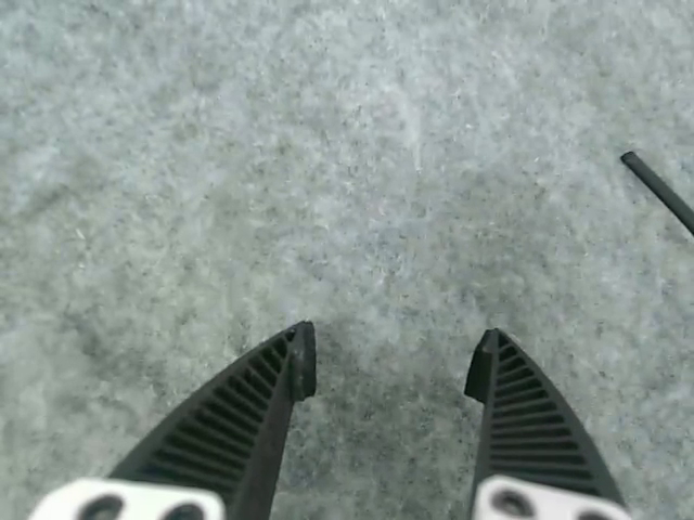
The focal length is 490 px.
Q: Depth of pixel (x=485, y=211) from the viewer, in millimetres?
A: In this image, the depth of pixel (x=485, y=211) is roughly 163 millimetres.
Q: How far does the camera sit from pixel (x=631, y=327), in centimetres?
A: Seen from the camera, pixel (x=631, y=327) lies at a depth of 17.0 centimetres.
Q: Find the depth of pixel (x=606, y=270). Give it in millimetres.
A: The distance from the camera to pixel (x=606, y=270) is 172 millimetres.
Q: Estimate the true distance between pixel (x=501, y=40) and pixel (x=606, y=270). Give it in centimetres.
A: As the crow flies, pixel (x=501, y=40) to pixel (x=606, y=270) is 9.0 centimetres.
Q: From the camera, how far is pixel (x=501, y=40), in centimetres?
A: Pixel (x=501, y=40) lies at roughly 17.7 centimetres from the camera.
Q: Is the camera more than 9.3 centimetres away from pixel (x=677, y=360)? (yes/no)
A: yes
